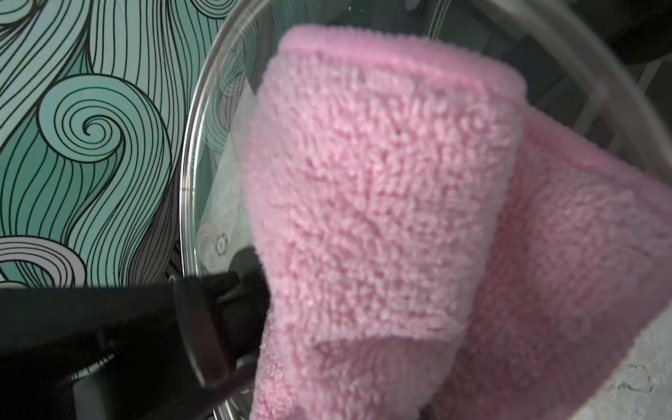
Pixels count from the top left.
Is point (297, 136) farther from the camera than point (84, 250)?
=> No.
Need the farther of point (336, 361) and point (29, 115) from the camera. Answer in a sentence.
=> Comparing how far point (336, 361) and point (29, 115) are from the camera, the farther is point (29, 115).
Which of point (107, 171) and point (9, 35) is at the front, depth-wise? Answer in a sentence.
=> Of point (107, 171) and point (9, 35), the shallower in depth is point (9, 35).
Give me the direct distance from point (336, 361) to point (29, 115). Answer in a sentence.
=> Taking depth into account, point (336, 361) and point (29, 115) are 620 mm apart.
